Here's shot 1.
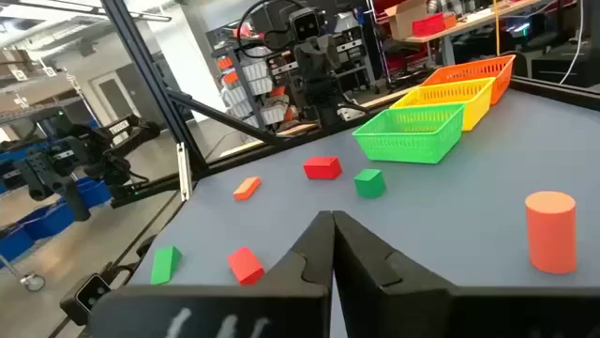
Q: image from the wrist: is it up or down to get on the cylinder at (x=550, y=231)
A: down
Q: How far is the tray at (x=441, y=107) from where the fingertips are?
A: ~17.4 inches
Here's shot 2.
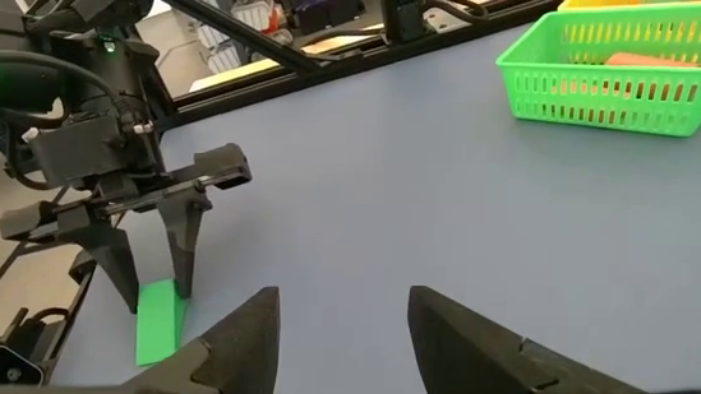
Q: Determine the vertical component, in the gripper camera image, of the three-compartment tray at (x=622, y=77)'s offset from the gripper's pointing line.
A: 2.2 inches up
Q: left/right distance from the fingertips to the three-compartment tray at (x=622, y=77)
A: 8.1 inches to the right
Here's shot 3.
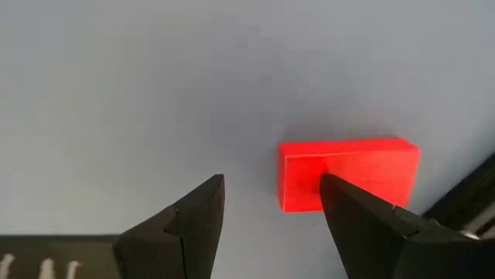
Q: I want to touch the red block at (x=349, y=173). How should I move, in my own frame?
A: 1.2 inches to the right; 0.3 inches up; 0.1 inches back
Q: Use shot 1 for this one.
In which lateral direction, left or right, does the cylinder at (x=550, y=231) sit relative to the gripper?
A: right
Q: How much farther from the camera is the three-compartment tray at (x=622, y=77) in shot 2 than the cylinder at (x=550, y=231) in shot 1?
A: 2.8 inches
